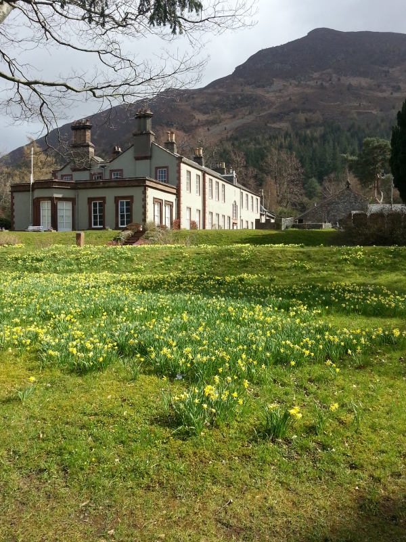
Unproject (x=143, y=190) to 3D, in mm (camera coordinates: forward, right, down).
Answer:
(34375, -4995, -6689)

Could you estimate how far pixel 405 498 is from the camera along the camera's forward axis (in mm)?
3049

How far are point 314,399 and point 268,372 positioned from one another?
2.30ft

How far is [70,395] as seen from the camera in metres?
4.33

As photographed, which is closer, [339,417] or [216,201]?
[339,417]

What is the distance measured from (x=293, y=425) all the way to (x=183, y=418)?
3.42 feet

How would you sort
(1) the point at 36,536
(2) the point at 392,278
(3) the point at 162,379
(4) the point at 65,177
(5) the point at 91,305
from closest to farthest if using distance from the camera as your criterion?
(1) the point at 36,536 < (3) the point at 162,379 < (5) the point at 91,305 < (2) the point at 392,278 < (4) the point at 65,177

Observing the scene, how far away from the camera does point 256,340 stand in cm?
577

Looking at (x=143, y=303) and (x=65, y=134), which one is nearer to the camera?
(x=143, y=303)

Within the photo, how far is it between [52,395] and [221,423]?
1829 mm

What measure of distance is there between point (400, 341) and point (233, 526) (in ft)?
14.9

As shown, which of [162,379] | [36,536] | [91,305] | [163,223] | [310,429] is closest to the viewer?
[36,536]

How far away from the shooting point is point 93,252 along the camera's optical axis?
1978 cm

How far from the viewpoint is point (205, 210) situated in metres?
45.2

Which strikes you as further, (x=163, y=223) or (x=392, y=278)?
(x=163, y=223)

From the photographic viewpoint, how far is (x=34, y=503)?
2939 mm

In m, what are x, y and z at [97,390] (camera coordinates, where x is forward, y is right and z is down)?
(4.45, -1.14, 1.29)

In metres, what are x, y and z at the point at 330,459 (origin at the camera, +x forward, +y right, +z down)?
(3.43, 1.06, 1.57)

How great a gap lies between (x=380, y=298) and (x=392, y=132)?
90.6 ft

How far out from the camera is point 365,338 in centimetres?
630

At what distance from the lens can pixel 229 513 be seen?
2.88 meters

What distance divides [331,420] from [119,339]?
9.71ft

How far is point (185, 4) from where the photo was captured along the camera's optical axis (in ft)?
29.0
